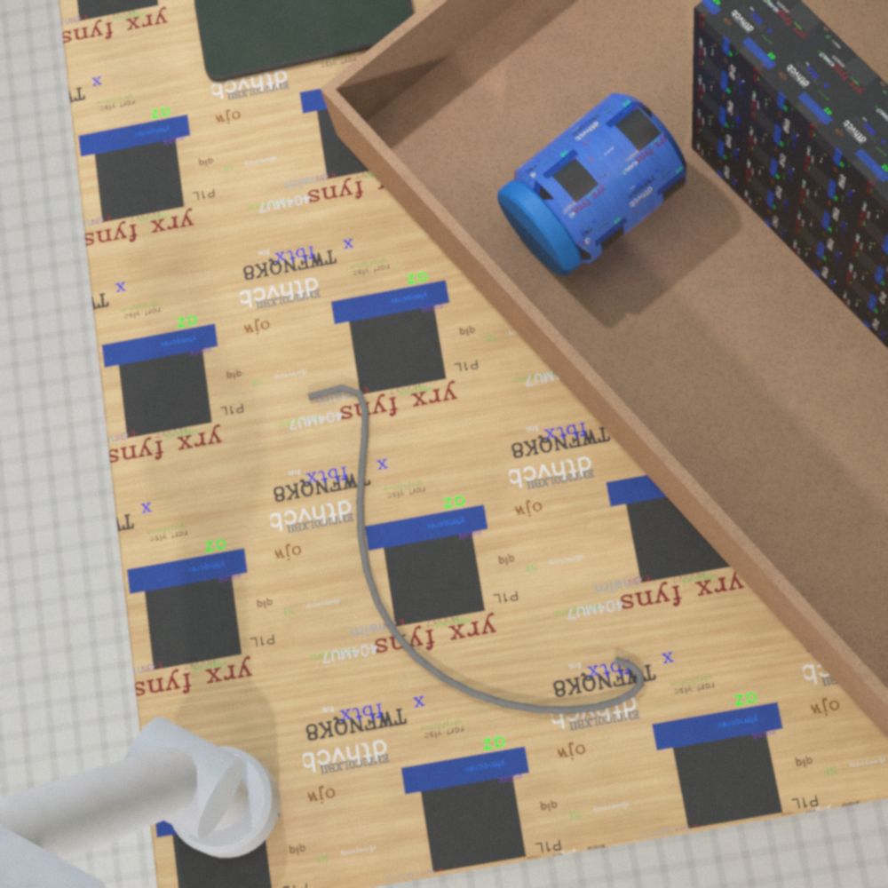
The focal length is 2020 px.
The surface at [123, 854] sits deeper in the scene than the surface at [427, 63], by 2.7 ft.
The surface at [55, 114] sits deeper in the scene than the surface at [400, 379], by 3.8 ft.
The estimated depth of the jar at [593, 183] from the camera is 4.5 ft.
